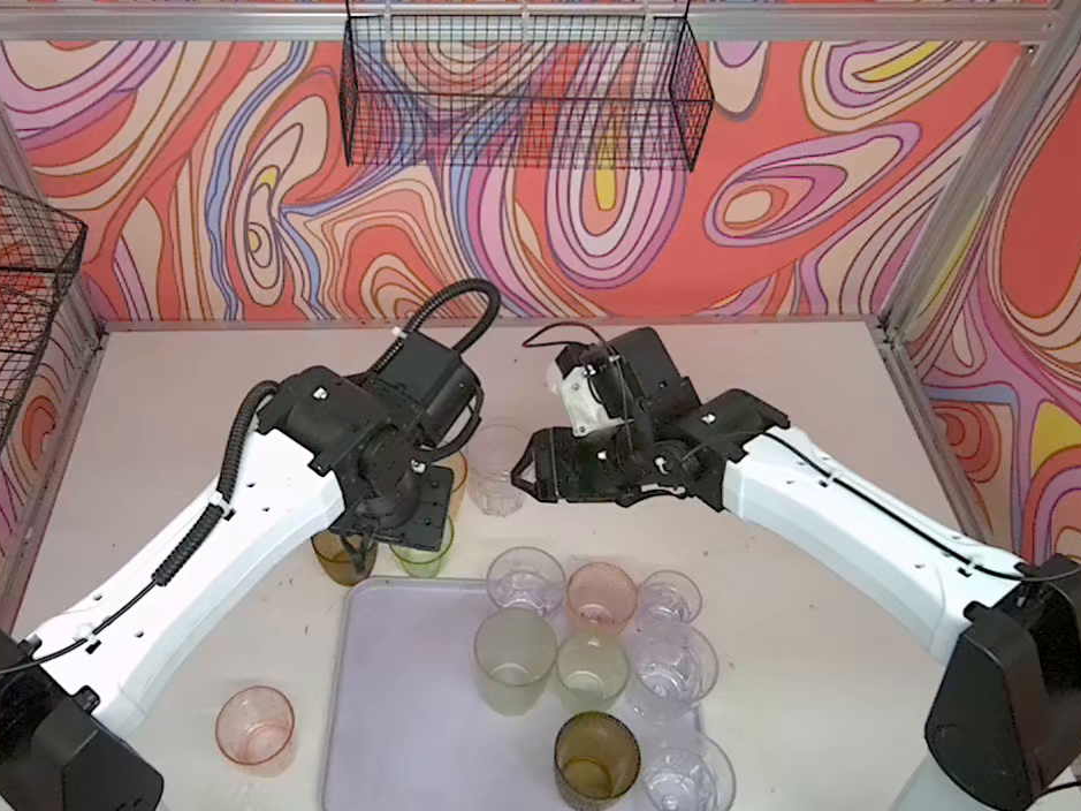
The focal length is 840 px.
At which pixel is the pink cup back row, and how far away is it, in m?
(601, 596), 0.923 m
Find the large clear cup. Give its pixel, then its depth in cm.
(690, 778), 82.0 cm
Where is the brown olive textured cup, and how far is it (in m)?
(596, 758), 0.833 m
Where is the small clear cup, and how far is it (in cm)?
(667, 597), 89.8 cm
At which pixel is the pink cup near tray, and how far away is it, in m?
(254, 726), 0.862 m
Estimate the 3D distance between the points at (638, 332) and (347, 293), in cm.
64.9
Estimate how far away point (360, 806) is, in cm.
81.2
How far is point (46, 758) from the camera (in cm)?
40.5
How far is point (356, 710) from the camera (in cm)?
87.9
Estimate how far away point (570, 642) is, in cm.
84.2
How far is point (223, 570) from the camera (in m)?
0.466
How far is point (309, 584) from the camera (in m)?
0.963
